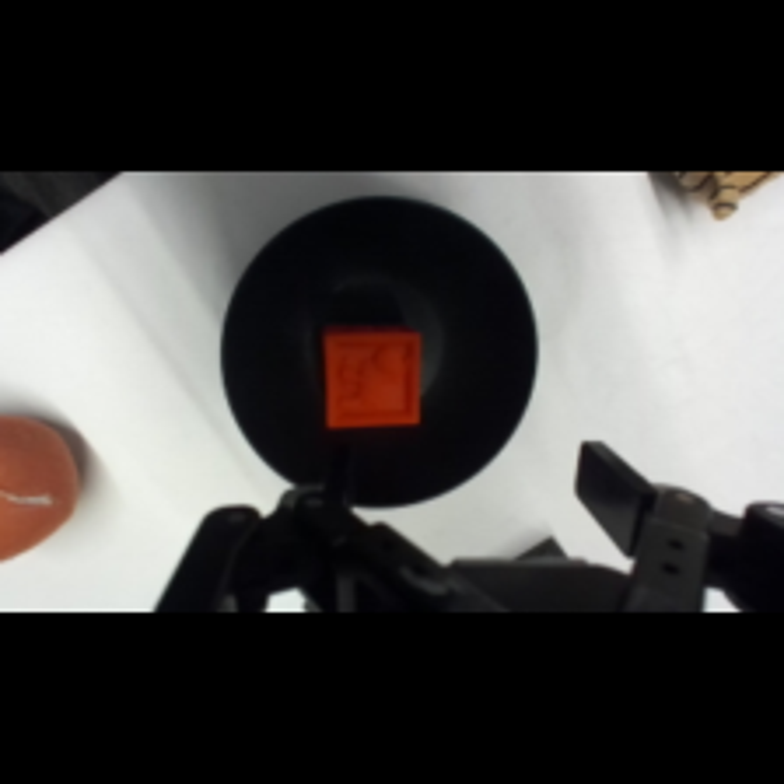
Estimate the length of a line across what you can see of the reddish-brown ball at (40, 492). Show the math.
Real size ≈ 7.3 cm
Edge pixels: (40, 421), (40, 540)
Apparent size = 540 - 421 = 119 px
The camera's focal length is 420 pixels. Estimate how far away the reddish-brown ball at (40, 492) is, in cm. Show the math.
Depth = focal length * real size / apparent size = 420 * 7.3 / 119 = 25.8 cm
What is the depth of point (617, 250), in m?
0.29
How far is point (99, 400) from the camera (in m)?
0.29
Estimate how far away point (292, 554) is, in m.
0.10
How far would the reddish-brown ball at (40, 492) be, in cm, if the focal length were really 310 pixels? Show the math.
Depth = focal length * real size / apparent size = 310 * 7.3 / 119 = 19.0 cm
